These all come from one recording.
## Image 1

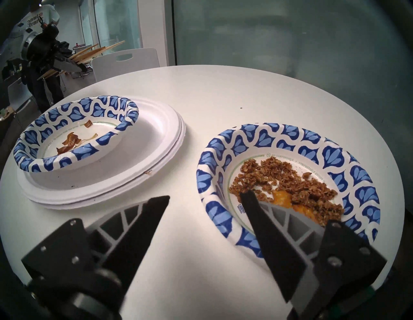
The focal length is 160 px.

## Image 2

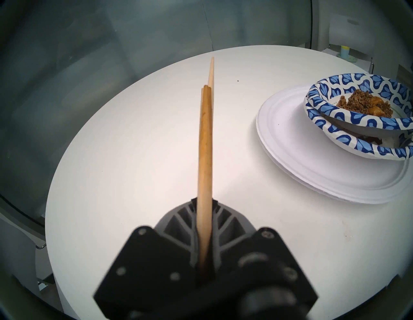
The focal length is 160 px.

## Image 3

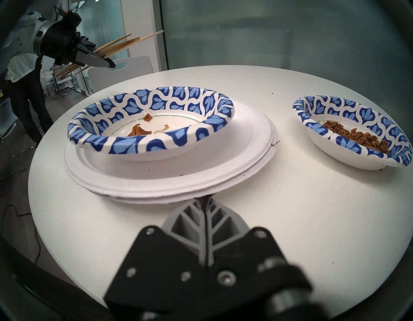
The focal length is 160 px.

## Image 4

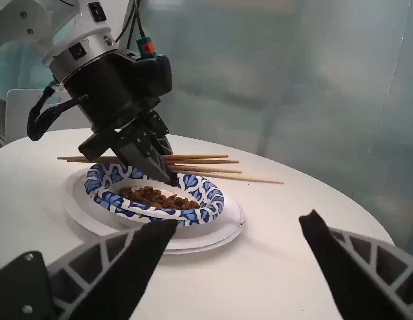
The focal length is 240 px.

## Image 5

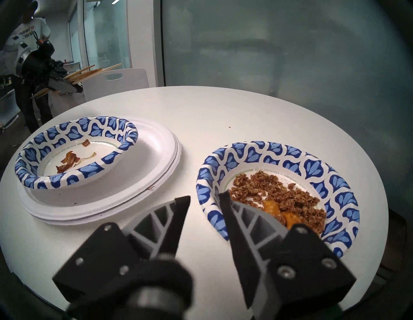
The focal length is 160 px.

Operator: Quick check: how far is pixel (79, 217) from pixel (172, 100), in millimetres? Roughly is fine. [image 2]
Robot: It's about 343mm.
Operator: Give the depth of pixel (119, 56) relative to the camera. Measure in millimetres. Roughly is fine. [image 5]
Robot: Depth: 1704mm.
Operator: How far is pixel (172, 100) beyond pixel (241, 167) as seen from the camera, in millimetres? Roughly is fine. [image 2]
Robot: Roughly 187mm farther from the camera.
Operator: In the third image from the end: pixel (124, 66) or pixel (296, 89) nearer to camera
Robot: pixel (296, 89)
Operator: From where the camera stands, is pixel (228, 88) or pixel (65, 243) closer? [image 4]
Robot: Looks like pixel (65, 243).
